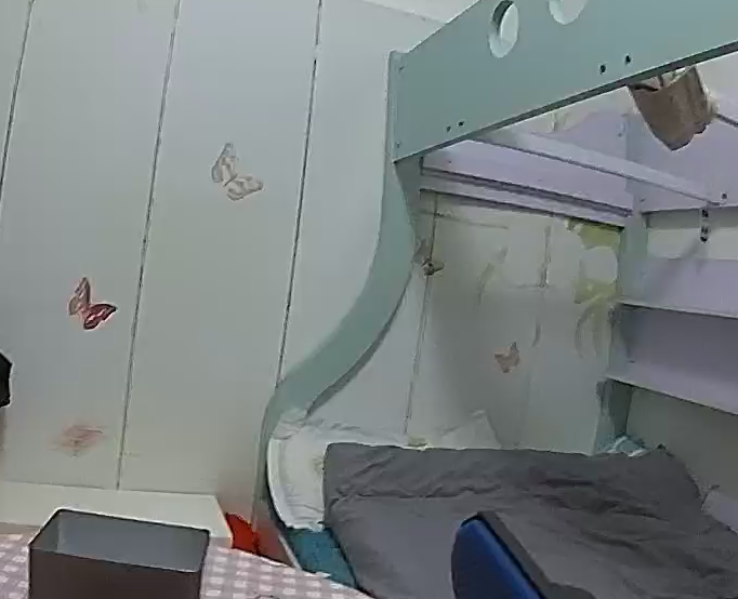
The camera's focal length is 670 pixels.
- more distant: pixel (x=653, y=455) or pixel (x=12, y=71): pixel (x=653, y=455)
- camera-to-pixel (x=50, y=159) distance: 1.54 m
- which nearer pixel (x=658, y=151) or pixel (x=410, y=562): pixel (x=410, y=562)
- pixel (x=377, y=108) distance to camera: 1.85 m
- pixel (x=326, y=325) depth (from camera): 1.82 m
